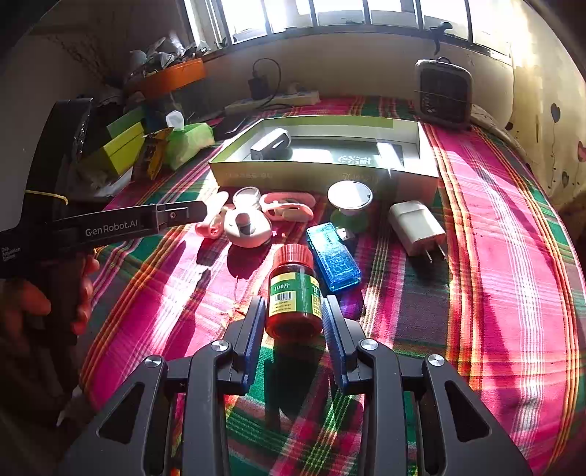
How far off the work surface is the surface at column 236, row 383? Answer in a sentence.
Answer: It's 59 millimeters up.
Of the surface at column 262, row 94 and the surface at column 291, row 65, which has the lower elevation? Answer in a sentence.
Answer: It's the surface at column 262, row 94.
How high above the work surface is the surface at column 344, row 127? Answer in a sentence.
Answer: It's 20 millimeters up.
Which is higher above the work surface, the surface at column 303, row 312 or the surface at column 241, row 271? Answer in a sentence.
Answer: The surface at column 303, row 312 is higher.
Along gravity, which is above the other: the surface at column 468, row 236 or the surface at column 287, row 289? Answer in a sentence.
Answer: It's the surface at column 287, row 289.
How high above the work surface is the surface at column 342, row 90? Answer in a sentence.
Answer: It's 15 millimeters up.
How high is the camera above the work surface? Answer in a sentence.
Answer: The camera is at 134 millimeters.
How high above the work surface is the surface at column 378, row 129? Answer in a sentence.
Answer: It's 20 millimeters up.
